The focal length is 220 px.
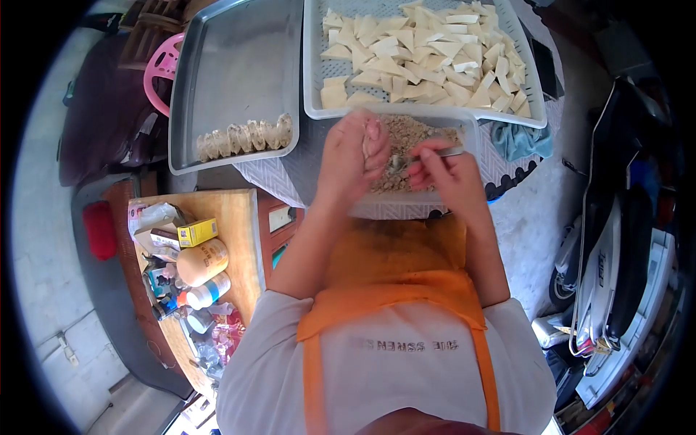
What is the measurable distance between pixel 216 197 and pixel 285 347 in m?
0.54

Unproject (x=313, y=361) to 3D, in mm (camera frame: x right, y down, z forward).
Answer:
(-37, 126, 183)

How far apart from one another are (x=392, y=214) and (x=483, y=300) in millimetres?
219

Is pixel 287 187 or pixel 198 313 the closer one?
pixel 287 187

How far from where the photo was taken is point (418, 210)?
395mm

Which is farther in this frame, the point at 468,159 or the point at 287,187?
the point at 287,187

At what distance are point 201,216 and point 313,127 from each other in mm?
506

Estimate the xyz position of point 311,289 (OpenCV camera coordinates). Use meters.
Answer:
(-0.059, 0.089, 0.313)

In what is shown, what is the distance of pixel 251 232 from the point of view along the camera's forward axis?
59.3 cm

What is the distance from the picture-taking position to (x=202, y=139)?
14.02 inches

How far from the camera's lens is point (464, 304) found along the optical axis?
241mm

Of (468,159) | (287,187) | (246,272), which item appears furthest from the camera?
(246,272)

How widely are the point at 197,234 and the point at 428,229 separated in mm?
568

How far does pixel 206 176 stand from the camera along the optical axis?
3.845ft

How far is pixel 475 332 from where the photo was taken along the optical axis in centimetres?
20.3

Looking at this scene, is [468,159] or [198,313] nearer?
[468,159]

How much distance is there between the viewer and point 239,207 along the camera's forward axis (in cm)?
57.1

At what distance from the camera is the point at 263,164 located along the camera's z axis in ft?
1.30

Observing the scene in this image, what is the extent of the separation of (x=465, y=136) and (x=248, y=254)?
61.4 cm

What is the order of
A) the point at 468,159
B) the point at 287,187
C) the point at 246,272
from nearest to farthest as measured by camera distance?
the point at 468,159
the point at 287,187
the point at 246,272

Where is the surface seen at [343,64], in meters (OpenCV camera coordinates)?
(-0.016, -0.304, 0.328)

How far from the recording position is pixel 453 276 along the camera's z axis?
1.004 ft

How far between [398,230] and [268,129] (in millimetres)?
309
